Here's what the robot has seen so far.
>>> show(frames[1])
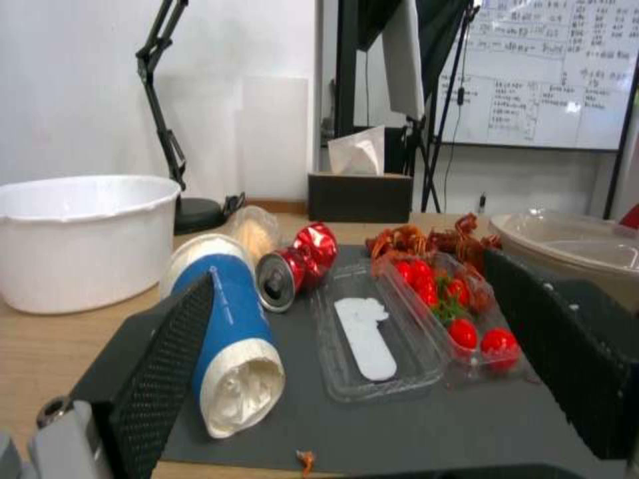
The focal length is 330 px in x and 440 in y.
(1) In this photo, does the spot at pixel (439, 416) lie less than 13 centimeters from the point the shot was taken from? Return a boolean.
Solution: False
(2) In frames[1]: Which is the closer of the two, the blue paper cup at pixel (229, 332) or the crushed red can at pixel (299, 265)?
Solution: The blue paper cup.
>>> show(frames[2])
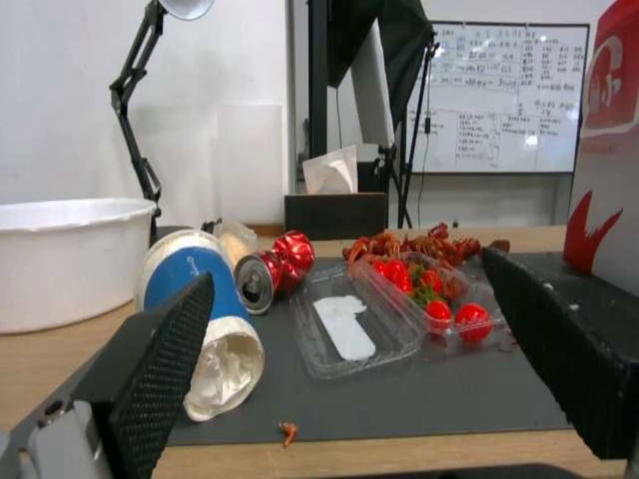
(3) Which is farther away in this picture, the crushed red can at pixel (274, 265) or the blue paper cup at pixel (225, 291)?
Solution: The crushed red can.
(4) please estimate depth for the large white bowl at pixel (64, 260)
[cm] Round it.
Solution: Approximately 34 centimeters.
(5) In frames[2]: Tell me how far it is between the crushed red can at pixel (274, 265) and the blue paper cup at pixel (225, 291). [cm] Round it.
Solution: Approximately 13 centimeters.
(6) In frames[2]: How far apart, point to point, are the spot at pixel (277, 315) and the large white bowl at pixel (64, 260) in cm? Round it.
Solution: Approximately 23 centimeters.
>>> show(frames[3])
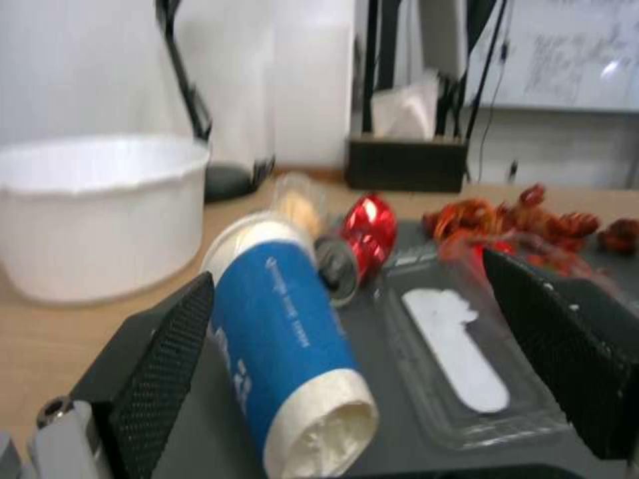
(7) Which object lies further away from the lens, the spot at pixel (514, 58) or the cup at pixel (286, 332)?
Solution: The spot at pixel (514, 58).
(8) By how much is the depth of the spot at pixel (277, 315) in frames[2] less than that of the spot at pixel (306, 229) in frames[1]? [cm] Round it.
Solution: 8 centimeters.
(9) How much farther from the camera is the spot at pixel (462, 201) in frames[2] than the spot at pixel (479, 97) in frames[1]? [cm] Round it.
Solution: 45 centimeters.
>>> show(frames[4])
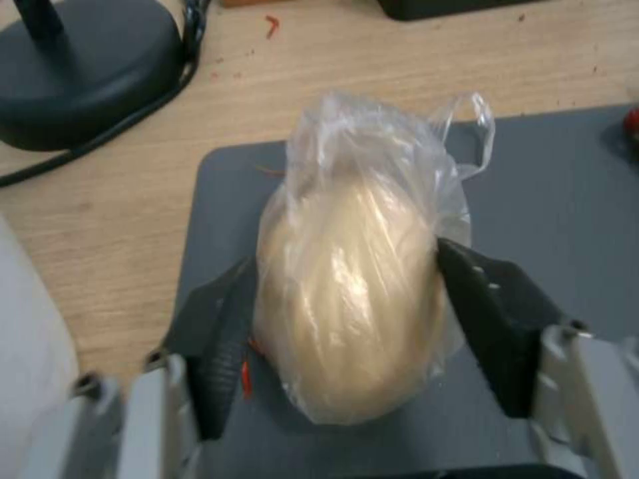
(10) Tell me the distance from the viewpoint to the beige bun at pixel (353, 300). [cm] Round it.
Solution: Approximately 12 centimeters.
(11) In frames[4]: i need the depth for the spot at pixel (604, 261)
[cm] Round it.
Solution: Approximately 16 centimeters.
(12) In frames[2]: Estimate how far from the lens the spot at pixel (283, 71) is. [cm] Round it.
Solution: Approximately 79 centimeters.
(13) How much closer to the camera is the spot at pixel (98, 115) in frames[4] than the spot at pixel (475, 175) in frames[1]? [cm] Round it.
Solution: 249 centimeters.
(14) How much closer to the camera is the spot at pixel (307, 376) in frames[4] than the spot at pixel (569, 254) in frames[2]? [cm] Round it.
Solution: 41 centimeters.
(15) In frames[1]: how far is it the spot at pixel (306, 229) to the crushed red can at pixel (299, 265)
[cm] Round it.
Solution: Approximately 8 centimeters.
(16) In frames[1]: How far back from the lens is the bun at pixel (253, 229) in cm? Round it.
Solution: Approximately 47 centimeters.
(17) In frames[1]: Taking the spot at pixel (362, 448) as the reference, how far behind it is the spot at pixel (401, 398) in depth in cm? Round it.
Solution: Approximately 4 centimeters.
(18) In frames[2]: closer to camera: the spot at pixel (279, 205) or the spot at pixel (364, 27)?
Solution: The spot at pixel (279, 205).
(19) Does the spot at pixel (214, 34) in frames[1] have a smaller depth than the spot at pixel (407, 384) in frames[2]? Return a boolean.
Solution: False
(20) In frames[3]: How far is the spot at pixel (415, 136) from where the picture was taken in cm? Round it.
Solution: Approximately 63 centimeters.
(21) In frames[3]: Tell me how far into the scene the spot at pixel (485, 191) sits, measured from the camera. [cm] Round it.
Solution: Approximately 66 centimeters.
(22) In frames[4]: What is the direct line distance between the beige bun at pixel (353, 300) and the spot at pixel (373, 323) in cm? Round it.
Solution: Approximately 1 centimeter.
